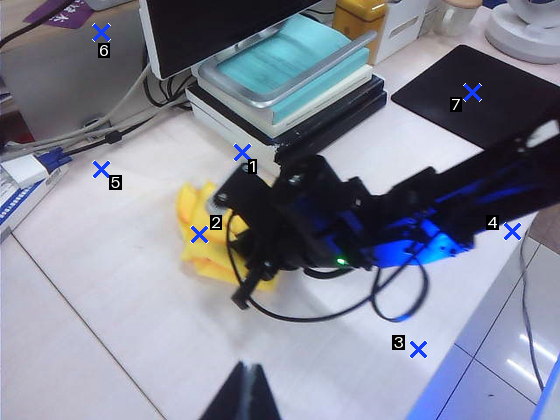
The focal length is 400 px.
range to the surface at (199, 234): 0.501 m
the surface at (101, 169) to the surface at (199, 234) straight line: 0.220 m
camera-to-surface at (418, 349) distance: 0.459 m
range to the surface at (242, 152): 0.648 m
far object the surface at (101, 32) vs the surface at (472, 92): the surface at (472, 92)
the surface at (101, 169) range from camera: 0.603 m
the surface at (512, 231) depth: 0.582 m
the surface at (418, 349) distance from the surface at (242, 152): 0.388 m
